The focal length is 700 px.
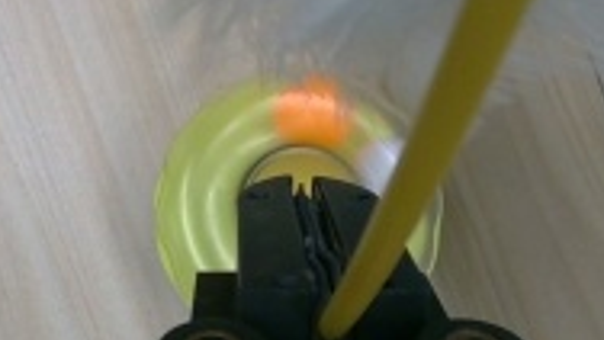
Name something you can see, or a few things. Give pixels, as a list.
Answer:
- thin yellow stick (461, 81)

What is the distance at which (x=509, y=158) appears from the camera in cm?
26.4

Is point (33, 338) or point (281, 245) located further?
point (33, 338)

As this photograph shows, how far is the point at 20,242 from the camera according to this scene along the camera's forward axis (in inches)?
9.85

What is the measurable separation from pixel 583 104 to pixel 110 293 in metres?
0.187

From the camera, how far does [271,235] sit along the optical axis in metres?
0.098

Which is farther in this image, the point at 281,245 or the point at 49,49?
the point at 49,49

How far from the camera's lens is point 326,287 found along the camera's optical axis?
3.52 inches

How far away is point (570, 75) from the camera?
0.872ft

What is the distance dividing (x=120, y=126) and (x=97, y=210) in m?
0.032

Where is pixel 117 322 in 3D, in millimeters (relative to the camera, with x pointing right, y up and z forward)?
(-68, -56, 252)

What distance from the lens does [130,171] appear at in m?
0.254

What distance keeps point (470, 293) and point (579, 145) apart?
0.067 m

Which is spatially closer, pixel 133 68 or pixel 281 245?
pixel 281 245

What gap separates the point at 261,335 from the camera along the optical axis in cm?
8.3

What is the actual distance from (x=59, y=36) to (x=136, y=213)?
0.072 meters

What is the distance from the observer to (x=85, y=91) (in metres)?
0.254

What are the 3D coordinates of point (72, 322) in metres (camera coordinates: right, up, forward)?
(-0.085, -0.057, 0.250)
